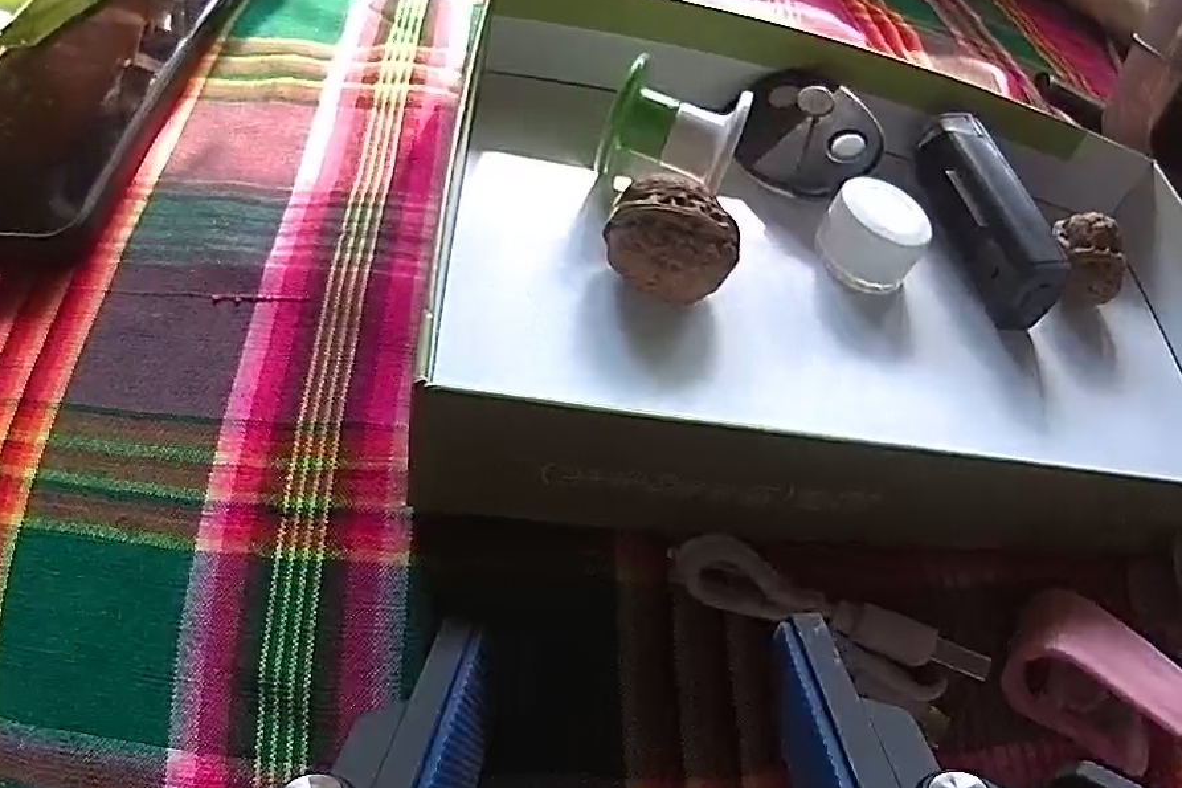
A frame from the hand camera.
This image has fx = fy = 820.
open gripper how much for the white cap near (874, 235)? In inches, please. 1.0 in
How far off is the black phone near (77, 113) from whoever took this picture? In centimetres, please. 16.7 cm
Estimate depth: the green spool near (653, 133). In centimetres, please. 18.3 cm
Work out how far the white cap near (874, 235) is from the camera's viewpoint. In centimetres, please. 19.0 cm
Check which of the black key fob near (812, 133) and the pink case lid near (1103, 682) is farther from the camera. The black key fob
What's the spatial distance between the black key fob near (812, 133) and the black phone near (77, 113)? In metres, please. 0.200 m
